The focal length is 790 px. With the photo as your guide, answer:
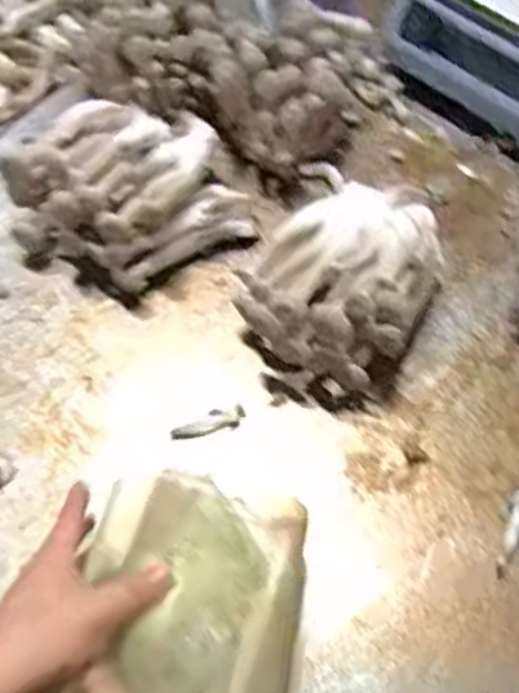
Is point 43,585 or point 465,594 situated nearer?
point 43,585

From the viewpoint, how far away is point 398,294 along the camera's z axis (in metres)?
0.59

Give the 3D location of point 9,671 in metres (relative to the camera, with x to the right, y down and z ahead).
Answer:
(-0.132, 0.172, 0.419)

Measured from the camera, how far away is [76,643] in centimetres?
43.7

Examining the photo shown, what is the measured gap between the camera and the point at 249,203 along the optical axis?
0.75 metres

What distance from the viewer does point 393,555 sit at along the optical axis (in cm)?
56.8

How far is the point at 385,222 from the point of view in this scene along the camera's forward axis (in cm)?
64.1

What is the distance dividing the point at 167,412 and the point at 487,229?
33.7 centimetres

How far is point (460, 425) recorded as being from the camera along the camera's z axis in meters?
0.62

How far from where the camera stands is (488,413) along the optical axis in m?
0.63

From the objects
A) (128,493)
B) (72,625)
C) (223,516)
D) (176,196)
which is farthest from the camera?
(176,196)

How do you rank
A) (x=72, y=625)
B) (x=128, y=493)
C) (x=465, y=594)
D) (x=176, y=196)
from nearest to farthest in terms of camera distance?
(x=72, y=625)
(x=465, y=594)
(x=128, y=493)
(x=176, y=196)

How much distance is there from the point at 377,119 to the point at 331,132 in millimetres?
75

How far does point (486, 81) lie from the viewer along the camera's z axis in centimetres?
75.4

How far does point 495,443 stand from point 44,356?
0.37 m

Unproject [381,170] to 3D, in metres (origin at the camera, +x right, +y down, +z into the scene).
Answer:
(0.118, -0.167, 0.777)

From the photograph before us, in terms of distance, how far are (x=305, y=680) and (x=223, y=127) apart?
503 mm

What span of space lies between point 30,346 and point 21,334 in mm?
15

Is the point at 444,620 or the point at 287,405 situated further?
the point at 287,405

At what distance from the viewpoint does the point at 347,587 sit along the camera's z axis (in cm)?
56.1

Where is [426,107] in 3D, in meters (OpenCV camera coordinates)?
(0.170, -0.239, 0.818)

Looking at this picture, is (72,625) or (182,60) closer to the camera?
(72,625)

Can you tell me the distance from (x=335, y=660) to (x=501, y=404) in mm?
249
